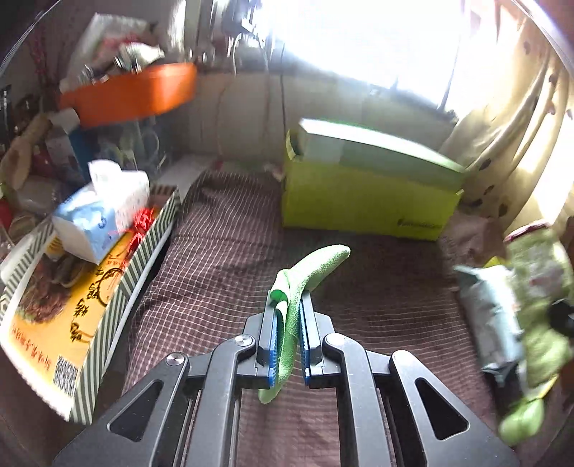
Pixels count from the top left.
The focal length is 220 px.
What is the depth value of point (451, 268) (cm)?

about 27.1 cm

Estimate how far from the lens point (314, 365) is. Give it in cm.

about 6.8 cm

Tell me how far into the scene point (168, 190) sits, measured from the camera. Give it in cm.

about 29.2 cm

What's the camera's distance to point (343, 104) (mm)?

about 385 mm

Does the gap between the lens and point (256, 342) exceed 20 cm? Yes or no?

no

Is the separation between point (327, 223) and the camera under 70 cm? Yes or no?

yes

